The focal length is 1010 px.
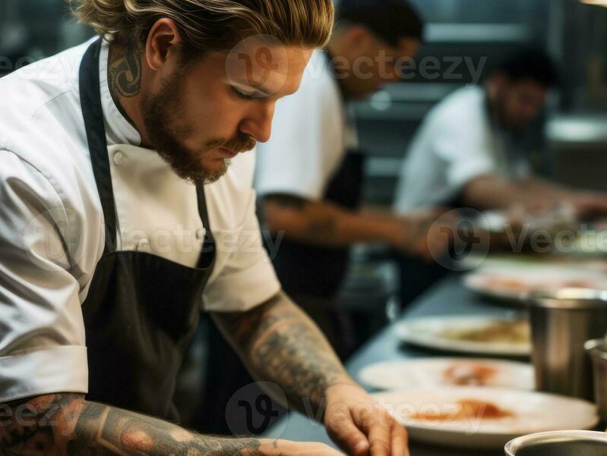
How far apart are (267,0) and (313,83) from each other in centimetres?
184

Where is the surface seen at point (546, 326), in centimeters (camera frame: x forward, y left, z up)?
(196, -47, -19)

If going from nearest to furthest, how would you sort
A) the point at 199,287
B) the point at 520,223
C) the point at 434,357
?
the point at 199,287
the point at 434,357
the point at 520,223

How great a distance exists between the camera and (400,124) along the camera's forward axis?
21.9ft

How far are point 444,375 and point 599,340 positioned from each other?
409 mm

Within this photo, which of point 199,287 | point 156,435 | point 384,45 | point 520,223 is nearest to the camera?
point 156,435

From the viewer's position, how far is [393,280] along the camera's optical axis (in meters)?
5.58

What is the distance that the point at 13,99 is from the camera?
1381 mm

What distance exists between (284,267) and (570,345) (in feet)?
5.23

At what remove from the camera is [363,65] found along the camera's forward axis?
11.0 feet

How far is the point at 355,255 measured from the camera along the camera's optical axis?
19.7 ft

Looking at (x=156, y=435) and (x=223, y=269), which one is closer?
(x=156, y=435)

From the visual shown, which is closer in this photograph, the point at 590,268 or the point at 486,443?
the point at 486,443

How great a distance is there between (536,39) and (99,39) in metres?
5.34

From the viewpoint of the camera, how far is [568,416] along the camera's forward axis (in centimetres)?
181

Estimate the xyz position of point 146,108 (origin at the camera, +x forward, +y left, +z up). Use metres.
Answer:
(1.45, 0.23, 0.17)

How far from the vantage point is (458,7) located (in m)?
6.47

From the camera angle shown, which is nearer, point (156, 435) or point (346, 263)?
point (156, 435)

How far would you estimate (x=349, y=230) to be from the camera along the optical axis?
3.31 m

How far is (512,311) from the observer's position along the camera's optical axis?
316cm

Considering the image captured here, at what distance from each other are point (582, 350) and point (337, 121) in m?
1.50

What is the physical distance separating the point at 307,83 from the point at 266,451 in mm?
2085

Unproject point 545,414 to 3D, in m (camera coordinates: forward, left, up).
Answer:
(1.83, -0.44, -0.34)
